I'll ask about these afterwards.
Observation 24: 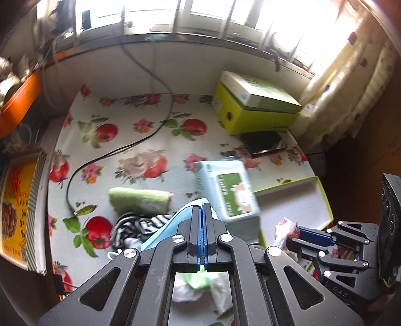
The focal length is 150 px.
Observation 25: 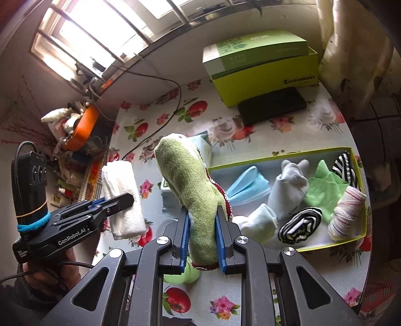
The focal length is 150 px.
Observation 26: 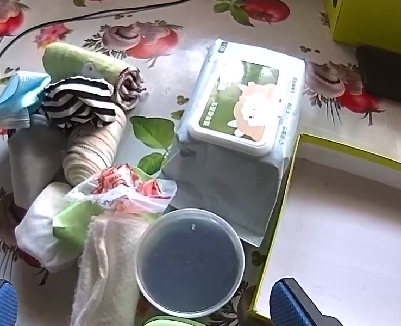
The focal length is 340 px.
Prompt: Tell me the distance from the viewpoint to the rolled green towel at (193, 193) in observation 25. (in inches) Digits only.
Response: 4.2

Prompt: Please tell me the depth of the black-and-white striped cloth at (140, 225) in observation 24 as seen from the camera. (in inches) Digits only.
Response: 8.9

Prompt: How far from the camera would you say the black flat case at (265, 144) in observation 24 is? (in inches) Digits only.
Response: 16.9

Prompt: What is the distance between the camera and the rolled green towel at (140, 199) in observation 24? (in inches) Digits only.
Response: 9.4

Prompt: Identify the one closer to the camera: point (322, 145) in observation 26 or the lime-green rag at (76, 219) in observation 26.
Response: lime-green rag at (76, 219) in observation 26

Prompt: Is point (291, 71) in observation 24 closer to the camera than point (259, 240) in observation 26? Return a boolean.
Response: False

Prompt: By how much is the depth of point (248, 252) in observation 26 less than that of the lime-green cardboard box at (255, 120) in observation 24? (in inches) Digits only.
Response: 5.5

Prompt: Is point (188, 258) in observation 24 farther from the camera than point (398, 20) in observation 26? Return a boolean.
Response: False

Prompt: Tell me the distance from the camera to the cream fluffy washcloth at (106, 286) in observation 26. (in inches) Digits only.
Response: 8.5

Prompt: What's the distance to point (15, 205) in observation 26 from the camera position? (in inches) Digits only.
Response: 11.4

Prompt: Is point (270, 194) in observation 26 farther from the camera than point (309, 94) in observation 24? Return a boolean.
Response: False

